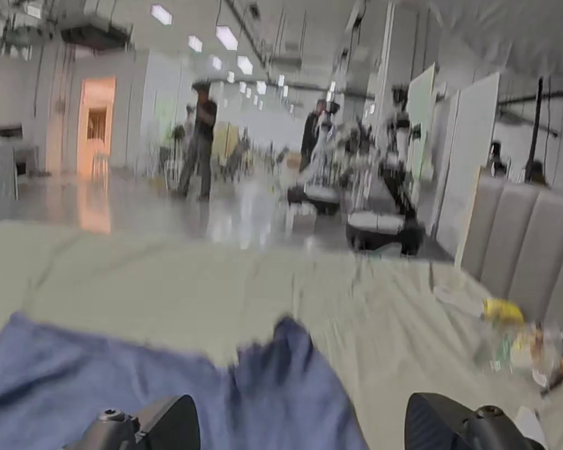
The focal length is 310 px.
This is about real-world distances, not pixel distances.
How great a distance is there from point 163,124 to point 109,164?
156.3 centimetres

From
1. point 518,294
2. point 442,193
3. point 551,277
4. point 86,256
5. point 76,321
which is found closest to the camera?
point 76,321

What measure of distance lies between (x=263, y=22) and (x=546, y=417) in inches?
332.29

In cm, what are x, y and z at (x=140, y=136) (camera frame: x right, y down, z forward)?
(-320.6, -205.2, 659.6)

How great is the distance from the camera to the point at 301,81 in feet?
23.52

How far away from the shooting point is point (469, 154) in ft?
8.50

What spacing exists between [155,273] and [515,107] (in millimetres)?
10228

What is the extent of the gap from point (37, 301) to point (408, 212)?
2753 mm

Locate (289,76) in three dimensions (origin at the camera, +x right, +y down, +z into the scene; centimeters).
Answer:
(15.6, -362.2, 716.8)

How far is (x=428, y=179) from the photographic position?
3472 mm

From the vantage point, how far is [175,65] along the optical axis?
6.85 metres

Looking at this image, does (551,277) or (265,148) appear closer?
(551,277)

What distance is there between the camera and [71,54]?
591.7 cm

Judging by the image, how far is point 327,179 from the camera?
14.353ft

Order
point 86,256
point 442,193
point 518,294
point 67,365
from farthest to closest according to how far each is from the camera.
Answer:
point 442,193, point 86,256, point 518,294, point 67,365

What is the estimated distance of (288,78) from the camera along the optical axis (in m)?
7.18

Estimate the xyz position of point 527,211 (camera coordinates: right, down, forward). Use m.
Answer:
(0.658, -0.057, 0.676)

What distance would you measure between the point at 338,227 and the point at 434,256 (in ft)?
3.98

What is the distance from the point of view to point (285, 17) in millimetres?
6715

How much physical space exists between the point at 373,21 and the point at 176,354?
24.982ft

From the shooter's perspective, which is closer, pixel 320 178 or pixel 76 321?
pixel 76 321

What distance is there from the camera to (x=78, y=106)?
6.31 metres

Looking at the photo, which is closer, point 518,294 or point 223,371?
point 223,371
